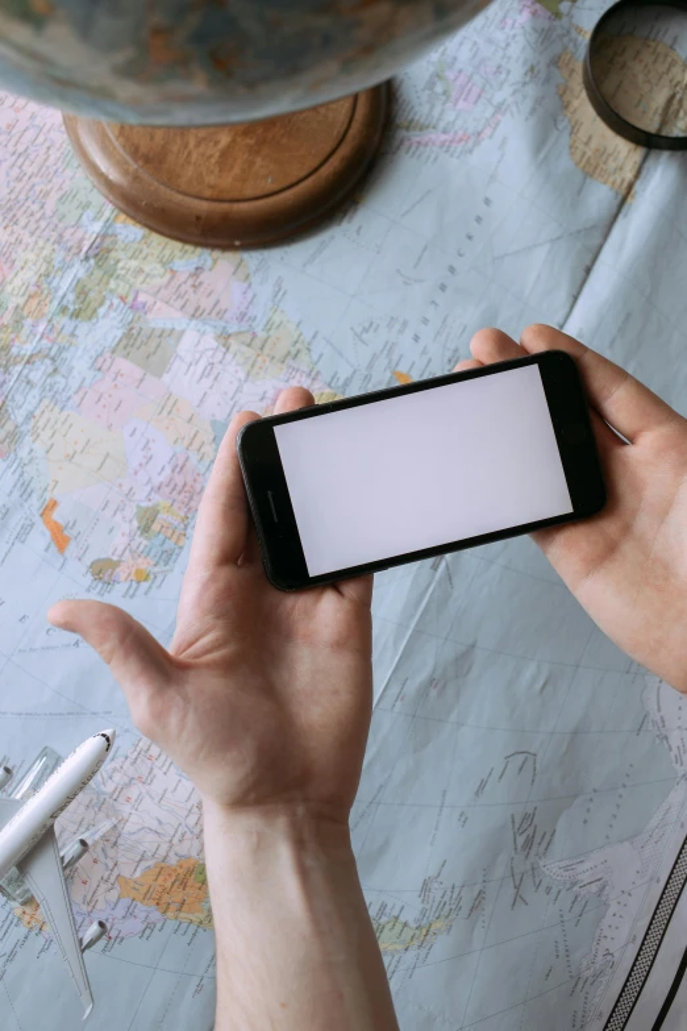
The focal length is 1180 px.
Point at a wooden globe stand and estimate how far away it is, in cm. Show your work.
Position in the image: (236, 170)
Edges: (96, 183), (373, 157)
Span in the image = sqrt((373 - 96)^2 + (183 - 157)^2) = 278 px
True span: about 13.5 cm
Distance = focal length * true span / span in the image = 1180 * 13.5 / 278 = 57.3 cm
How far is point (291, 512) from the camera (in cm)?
51.0
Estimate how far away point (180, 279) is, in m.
0.589
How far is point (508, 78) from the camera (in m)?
0.619
